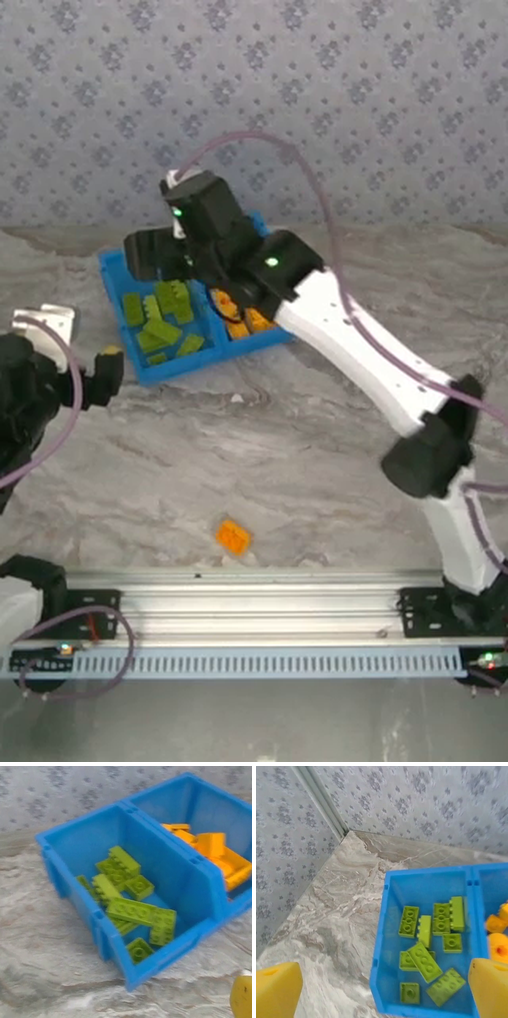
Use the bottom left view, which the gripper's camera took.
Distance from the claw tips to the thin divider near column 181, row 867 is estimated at 27.1 centimetres.
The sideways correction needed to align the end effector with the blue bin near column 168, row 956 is 8.0 centimetres to the right.
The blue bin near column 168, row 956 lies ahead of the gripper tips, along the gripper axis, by 17.9 centimetres.
